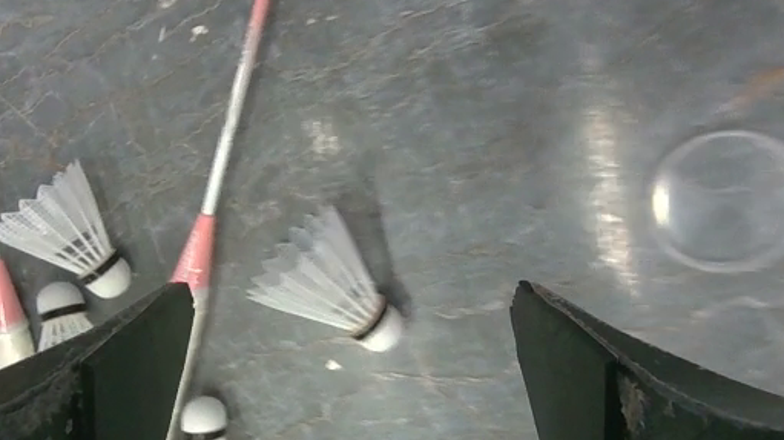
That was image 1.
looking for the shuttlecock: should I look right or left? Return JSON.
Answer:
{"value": "left"}
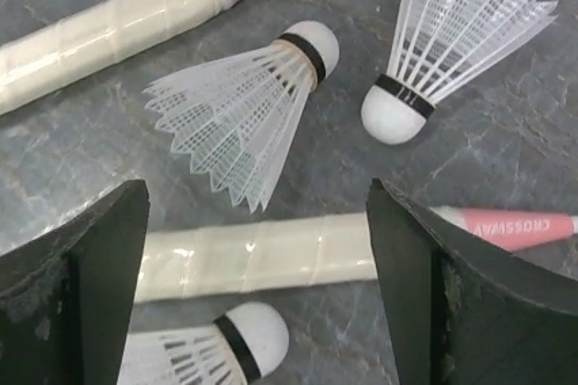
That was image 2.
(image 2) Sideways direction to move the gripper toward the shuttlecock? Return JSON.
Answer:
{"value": "right"}
